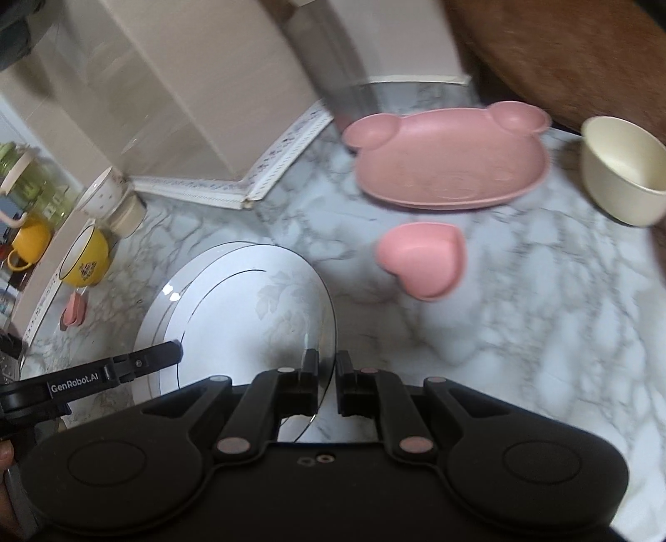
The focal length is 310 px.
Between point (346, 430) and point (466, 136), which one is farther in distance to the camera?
point (466, 136)

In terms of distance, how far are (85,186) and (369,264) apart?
2.096 ft

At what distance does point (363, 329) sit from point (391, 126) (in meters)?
0.24

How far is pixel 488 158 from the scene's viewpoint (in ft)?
0.89

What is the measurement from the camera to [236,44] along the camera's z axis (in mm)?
219

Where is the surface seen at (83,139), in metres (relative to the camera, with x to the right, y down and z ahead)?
(-0.512, -0.303, 0.451)

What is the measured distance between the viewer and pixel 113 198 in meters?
0.47

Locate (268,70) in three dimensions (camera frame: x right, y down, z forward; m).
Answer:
(-0.059, -0.217, 0.258)

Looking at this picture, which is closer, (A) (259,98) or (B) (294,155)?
(A) (259,98)

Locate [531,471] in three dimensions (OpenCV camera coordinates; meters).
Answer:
(0.039, 0.036, 0.041)

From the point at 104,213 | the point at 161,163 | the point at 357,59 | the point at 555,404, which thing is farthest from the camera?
the point at 104,213

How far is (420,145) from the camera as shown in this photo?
1.032 ft

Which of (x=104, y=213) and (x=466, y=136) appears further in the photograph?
(x=104, y=213)

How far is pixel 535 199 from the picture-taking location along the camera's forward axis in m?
0.23

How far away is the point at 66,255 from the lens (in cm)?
48.6

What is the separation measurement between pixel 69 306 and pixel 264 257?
53.1 cm

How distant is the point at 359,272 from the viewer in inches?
10.66

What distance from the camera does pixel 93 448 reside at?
0.144ft

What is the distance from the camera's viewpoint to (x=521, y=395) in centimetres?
16.8

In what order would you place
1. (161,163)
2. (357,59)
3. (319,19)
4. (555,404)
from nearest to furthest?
1. (555,404)
2. (319,19)
3. (357,59)
4. (161,163)

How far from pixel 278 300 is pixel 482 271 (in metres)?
0.16

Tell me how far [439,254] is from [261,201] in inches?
6.92

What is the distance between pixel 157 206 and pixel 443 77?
532 millimetres
